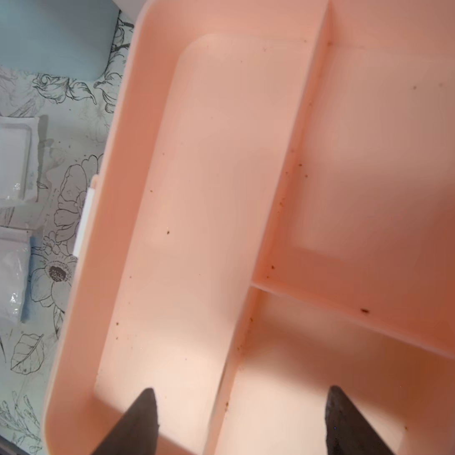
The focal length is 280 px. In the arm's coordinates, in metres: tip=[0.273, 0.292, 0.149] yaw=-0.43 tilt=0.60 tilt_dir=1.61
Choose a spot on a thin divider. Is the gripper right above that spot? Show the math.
Thin divider: pixel (323, 35)
Spot straight below the gripper: (263, 369)
Offset right in the picture ≈ 0.027 m
Offset up in the picture ≈ 0.125 m
Picture right, in the arm's axes = (cos(yaw), sin(yaw)) = (cos(-0.43), sin(-0.43)) = (0.909, -0.417)
Picture up, in the arm's axes = (-sin(yaw), cos(yaw)) = (0.417, 0.909)
Move = offset right × picture right + offset up × picture up = 0.027 × (0.909, -0.417) + 0.125 × (0.417, 0.909) = (0.077, 0.102) m
Goal = tip + move = (0.273, 0.292) + (0.077, 0.102) = (0.350, 0.394) m
Length of the move = √(0.077² + 0.102²) = 0.128 m
Lined up (within 0.02 m)? 0.128 ≥ 0.02, so no
